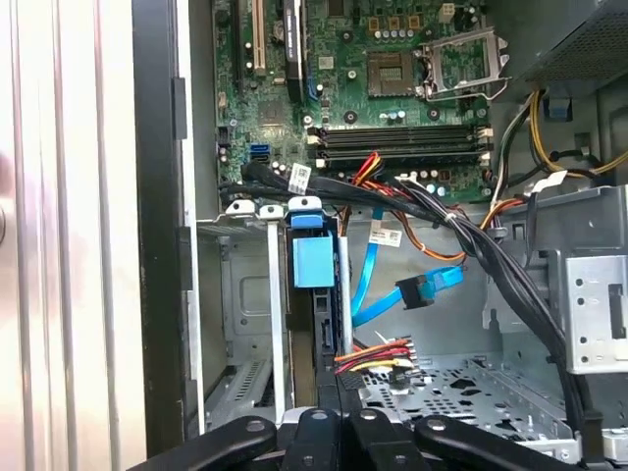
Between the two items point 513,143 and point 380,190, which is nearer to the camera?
point 380,190

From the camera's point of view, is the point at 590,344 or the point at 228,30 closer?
the point at 590,344

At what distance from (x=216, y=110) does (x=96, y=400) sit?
11.53 inches

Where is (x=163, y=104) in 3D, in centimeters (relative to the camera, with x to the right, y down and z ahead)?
(-7.3, -6.7, 19.2)

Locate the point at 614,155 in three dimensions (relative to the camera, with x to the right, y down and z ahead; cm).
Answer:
(27.5, -7.6, 34.9)

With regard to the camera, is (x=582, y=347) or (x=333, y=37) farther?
(x=333, y=37)

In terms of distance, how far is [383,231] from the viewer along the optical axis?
0.31 m

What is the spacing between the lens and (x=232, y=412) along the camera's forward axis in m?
0.23

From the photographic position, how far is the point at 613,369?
201 millimetres

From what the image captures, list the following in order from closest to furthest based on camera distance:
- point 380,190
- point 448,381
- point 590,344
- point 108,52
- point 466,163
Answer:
point 590,344
point 380,190
point 448,381
point 466,163
point 108,52

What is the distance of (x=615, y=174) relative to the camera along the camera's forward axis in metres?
0.33

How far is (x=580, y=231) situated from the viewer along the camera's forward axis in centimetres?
24.0

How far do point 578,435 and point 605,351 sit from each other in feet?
0.17

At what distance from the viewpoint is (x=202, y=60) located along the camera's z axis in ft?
1.05

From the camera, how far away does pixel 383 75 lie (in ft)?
1.16

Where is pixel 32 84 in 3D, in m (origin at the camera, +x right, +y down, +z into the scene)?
(-0.267, -0.149, 0.369)

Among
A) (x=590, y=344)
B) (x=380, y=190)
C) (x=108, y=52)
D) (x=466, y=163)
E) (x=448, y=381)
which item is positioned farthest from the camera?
(x=108, y=52)

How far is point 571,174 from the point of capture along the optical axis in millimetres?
312

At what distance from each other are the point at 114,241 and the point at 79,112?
0.424ft

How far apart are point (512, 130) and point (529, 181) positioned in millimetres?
51

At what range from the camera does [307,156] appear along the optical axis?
1.148 ft

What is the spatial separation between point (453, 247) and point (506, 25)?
0.19m

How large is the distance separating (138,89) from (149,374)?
5.51 inches
